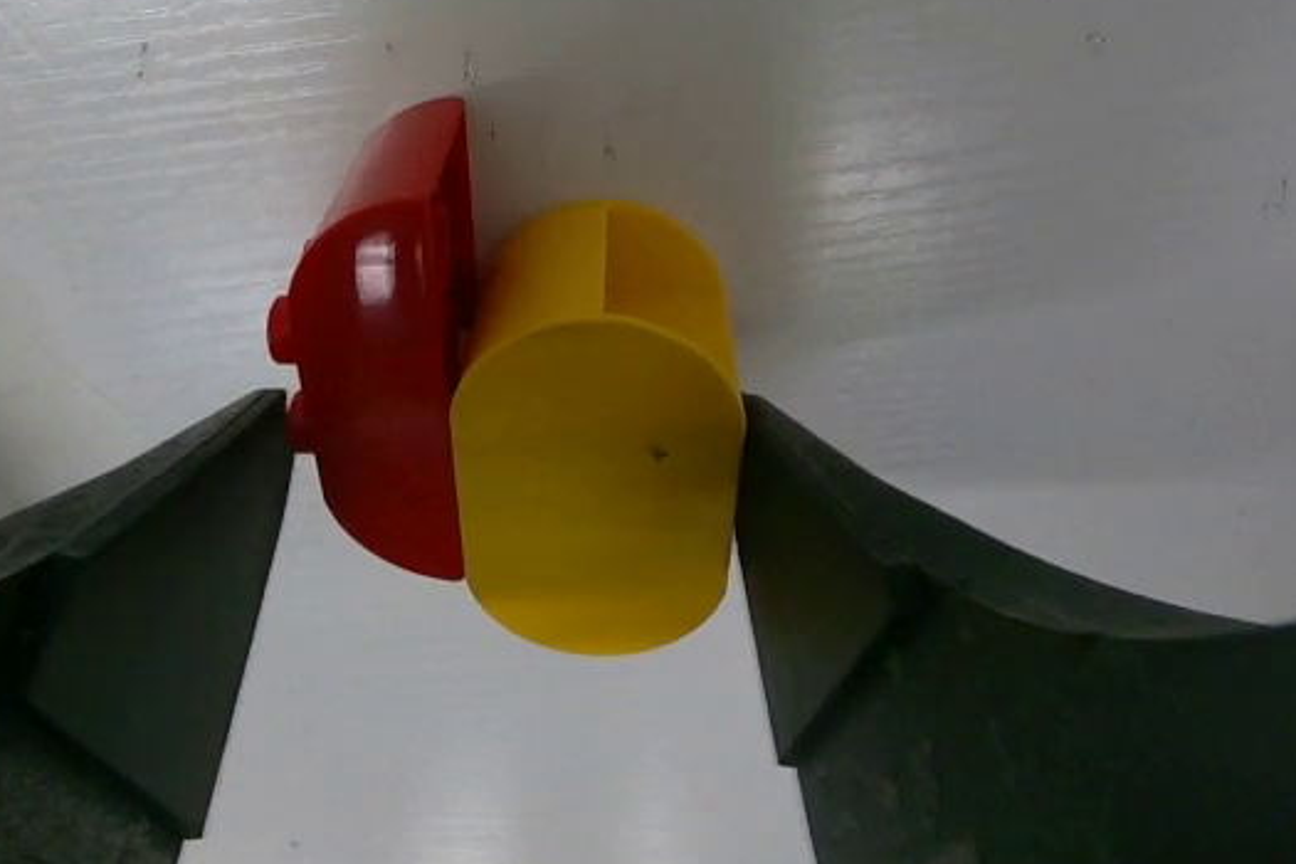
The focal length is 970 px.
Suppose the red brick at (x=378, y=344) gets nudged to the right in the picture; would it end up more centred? yes
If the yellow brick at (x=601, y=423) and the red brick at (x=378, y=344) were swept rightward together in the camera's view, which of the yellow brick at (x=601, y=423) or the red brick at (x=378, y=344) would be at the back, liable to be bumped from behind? the red brick
